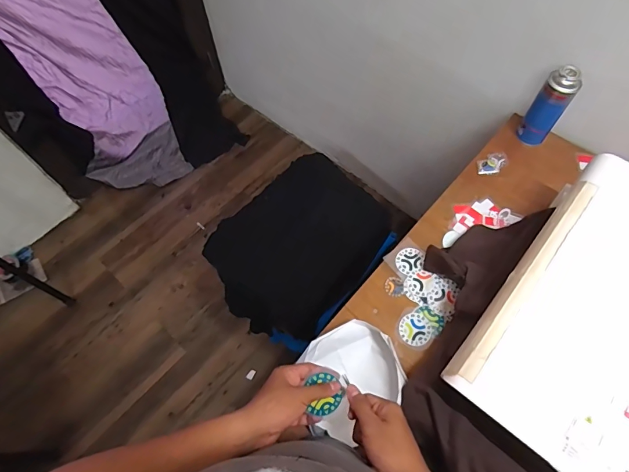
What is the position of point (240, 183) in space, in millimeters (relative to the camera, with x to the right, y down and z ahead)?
(-338, -239, 1860)

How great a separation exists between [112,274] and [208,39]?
1.146 meters

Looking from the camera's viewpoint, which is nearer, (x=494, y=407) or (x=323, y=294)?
(x=494, y=407)

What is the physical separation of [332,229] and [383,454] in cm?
67.6

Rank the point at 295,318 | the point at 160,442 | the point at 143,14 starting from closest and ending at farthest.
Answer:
the point at 160,442 < the point at 295,318 < the point at 143,14

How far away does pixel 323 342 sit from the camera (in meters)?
0.672

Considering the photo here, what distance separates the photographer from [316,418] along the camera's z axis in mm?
565

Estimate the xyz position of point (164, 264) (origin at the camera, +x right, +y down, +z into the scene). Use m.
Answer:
(-0.610, 0.118, 1.660)

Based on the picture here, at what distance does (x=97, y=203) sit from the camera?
5.963ft

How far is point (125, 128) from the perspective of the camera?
1790 mm

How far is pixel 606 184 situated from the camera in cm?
64.7

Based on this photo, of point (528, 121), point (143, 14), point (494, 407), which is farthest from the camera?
point (143, 14)

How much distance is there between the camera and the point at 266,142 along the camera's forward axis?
6.507 feet

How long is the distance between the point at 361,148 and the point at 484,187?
0.976m

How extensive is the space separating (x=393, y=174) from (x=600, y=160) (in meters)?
1.106

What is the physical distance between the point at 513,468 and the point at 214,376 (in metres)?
1.121

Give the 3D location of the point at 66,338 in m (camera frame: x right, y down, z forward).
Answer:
(-0.929, 0.383, 1.538)

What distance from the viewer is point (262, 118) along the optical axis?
6.636 ft

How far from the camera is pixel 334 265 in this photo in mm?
1071

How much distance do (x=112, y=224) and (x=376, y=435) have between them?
63.97 inches

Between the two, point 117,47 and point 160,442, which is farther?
point 117,47

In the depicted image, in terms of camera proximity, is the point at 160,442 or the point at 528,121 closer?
the point at 160,442

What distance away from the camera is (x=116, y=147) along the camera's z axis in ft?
5.749
